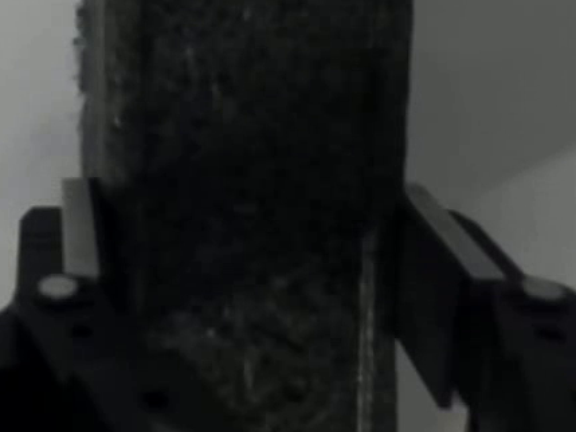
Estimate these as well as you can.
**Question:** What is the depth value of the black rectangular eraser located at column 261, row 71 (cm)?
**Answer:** About 14.9 centimetres

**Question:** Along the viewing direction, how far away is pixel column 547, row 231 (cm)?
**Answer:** About 20.8 centimetres

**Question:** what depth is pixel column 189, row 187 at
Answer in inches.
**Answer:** About 5.9 inches

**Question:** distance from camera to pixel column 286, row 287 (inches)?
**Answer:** About 6.2 inches

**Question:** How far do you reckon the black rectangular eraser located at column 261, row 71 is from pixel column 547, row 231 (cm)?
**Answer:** About 8.5 centimetres

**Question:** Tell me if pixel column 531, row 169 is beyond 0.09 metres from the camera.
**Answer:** Yes

